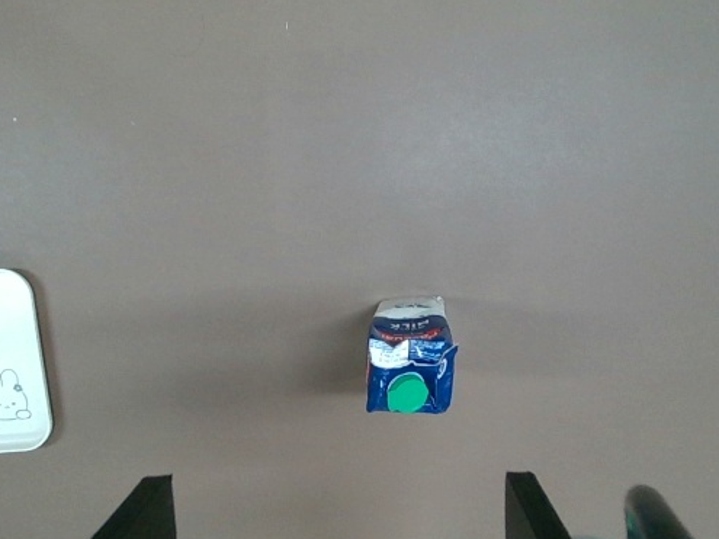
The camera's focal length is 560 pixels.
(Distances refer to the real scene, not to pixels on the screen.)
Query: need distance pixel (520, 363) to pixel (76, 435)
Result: About 21.3 inches apart.
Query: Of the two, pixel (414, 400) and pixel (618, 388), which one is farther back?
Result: It would be pixel (618, 388).
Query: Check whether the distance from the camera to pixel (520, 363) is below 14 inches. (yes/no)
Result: No.
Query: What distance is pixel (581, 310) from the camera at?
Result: Close to 25.1 inches.
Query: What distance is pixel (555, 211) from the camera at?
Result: 24.6 inches or so.
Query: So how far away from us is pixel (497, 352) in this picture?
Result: 25.5 inches, roughly.
